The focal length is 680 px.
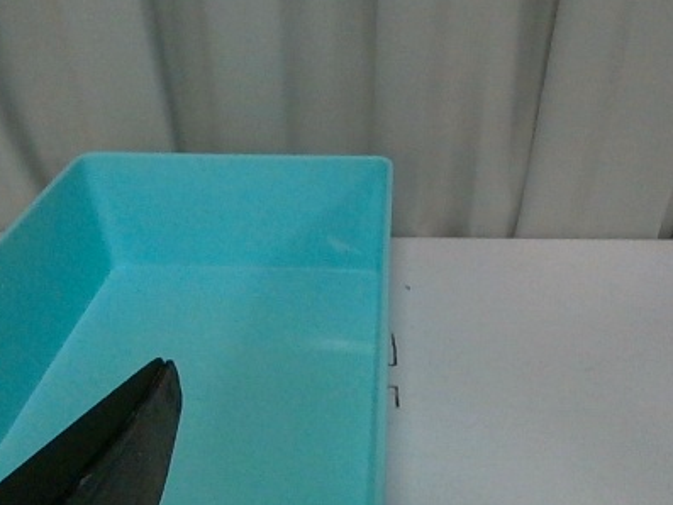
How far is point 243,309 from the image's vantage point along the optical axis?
52.7 centimetres

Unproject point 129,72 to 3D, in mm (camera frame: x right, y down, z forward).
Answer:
(-157, -138, 519)

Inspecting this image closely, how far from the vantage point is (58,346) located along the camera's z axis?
49.3cm

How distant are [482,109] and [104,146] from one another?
30.8 cm

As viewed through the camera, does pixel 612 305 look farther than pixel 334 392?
Yes

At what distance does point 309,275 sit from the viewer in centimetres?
56.0

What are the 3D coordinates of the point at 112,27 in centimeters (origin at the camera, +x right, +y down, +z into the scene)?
(-16.3, -16.5, 49.8)

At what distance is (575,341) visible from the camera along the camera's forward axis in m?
0.488

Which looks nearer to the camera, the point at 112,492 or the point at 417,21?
the point at 112,492

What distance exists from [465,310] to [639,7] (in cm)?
25.6

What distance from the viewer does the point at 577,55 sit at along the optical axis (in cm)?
48.6

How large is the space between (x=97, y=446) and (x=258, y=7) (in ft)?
1.491

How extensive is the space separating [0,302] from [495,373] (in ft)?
1.053

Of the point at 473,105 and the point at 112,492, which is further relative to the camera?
the point at 473,105

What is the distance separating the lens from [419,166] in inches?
22.24

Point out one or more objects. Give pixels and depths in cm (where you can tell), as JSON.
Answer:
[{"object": "grey curtain", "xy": [516, 9], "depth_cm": 47.8}, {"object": "open-topped teal box", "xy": [9, 312]}]

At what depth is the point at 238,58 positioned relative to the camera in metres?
0.514

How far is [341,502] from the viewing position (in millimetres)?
380
